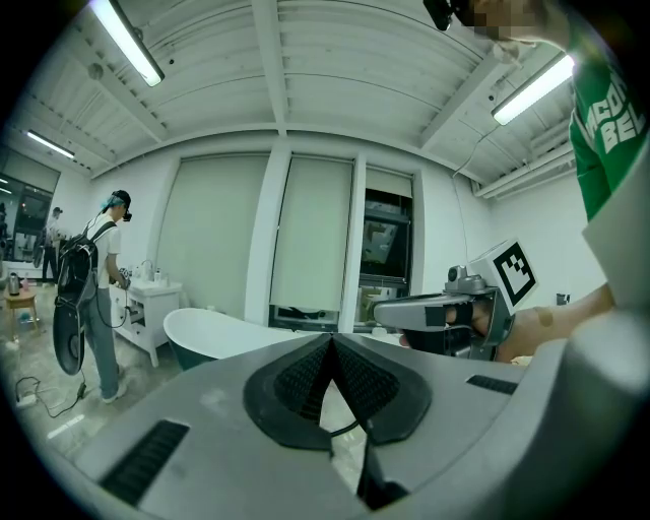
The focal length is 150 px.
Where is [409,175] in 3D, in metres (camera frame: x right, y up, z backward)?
(1.111, 1.152, -1.812)

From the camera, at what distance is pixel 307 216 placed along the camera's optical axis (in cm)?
167.6

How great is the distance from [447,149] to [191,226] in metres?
3.375

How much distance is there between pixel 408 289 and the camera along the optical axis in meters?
1.778

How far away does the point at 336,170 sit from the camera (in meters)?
1.741

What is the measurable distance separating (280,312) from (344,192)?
5.335 feet

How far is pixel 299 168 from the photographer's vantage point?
1.706 metres

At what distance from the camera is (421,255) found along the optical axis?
1.610 metres

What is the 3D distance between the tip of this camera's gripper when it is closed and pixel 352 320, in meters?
1.493

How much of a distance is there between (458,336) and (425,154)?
2215mm

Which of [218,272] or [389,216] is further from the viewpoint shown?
[389,216]

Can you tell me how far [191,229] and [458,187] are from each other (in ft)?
11.932

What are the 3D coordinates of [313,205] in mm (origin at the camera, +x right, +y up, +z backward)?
(-176, 609, -1689)

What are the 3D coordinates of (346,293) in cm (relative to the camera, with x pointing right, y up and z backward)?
(18.3, -34.7, -152.8)

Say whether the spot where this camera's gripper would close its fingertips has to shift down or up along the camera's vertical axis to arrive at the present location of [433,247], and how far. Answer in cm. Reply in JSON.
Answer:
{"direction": "up", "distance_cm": 18.9}

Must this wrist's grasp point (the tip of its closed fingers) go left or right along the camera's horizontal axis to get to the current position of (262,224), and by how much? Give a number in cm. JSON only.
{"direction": "left", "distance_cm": 68.0}

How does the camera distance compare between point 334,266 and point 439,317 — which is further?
point 334,266

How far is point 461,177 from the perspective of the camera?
172.0 centimetres

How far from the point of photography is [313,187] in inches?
67.06

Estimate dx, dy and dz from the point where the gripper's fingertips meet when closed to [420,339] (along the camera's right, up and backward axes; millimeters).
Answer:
(99, -40, -40)

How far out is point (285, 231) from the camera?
1.646 metres

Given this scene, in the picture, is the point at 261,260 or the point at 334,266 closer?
the point at 261,260

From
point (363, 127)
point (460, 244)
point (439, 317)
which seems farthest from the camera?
point (460, 244)

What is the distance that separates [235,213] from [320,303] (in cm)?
142.6

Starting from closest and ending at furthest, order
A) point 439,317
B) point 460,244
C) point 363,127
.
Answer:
point 439,317 → point 363,127 → point 460,244

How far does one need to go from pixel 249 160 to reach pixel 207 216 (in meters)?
0.885

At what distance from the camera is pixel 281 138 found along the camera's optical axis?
151.5cm
